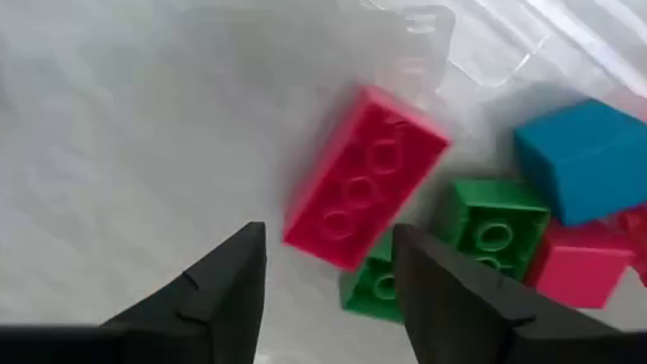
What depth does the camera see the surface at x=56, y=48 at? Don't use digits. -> Fourteen centimetres
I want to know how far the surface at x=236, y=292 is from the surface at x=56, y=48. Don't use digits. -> Thirteen centimetres
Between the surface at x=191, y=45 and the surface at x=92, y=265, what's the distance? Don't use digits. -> Twelve centimetres
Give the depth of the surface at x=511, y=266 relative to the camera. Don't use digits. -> Seventeen centimetres
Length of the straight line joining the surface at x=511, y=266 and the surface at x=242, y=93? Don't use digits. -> Twelve centimetres
